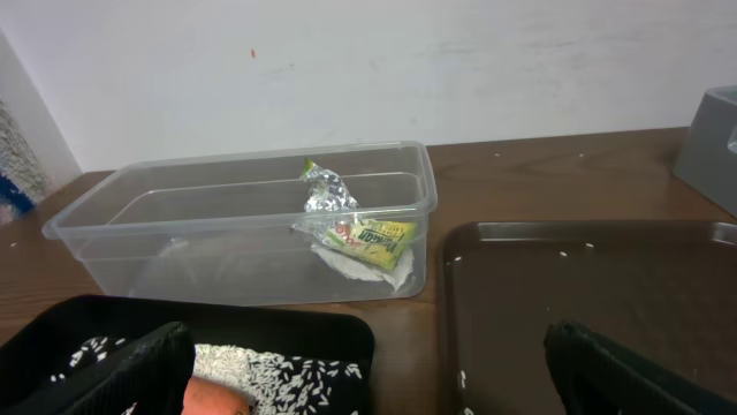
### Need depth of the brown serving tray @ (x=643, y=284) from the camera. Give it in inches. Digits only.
12.3

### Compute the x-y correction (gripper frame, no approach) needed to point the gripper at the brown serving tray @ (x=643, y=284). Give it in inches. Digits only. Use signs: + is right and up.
[9.1, -4.9]

